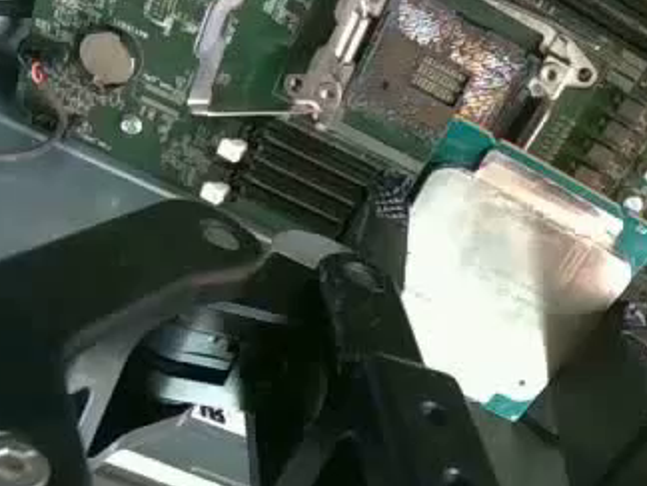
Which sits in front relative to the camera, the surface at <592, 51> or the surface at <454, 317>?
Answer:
The surface at <454, 317> is closest.
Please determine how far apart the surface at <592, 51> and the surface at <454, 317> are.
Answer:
I get 185 mm.
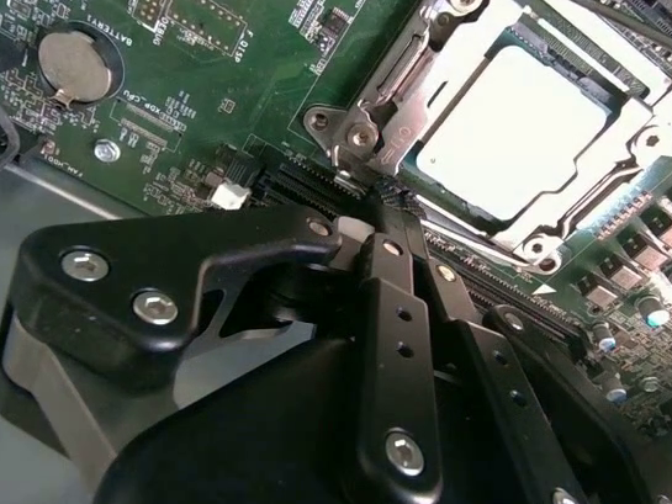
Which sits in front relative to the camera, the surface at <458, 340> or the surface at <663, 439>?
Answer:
The surface at <458, 340> is closest.
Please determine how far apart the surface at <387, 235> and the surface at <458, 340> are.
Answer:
I get 35 mm.
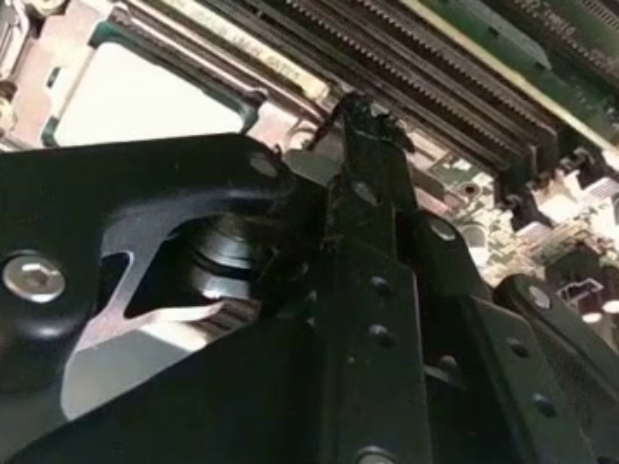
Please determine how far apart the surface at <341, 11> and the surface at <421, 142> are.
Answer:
I get 42 mm.
